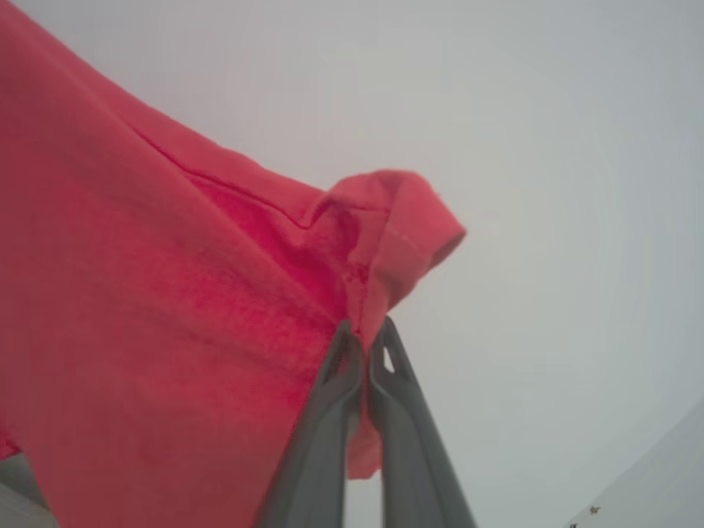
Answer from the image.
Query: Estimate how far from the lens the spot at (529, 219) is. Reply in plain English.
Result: The z-distance from the camera to the spot at (529, 219) is 40.0 cm.
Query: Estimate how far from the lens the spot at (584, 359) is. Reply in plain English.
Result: The z-distance from the camera to the spot at (584, 359) is 43.4 cm.
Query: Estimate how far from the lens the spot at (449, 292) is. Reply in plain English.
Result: The z-distance from the camera to the spot at (449, 292) is 41.9 cm.
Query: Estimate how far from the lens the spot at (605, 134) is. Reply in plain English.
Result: The z-distance from the camera to the spot at (605, 134) is 38.0 cm.
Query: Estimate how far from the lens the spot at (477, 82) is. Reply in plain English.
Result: The z-distance from the camera to the spot at (477, 82) is 36.1 cm.
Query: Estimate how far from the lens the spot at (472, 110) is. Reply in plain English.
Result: The z-distance from the camera to the spot at (472, 110) is 36.8 cm.
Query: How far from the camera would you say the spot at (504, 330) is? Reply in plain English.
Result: In camera coordinates, the spot at (504, 330) has a depth of 42.7 cm.
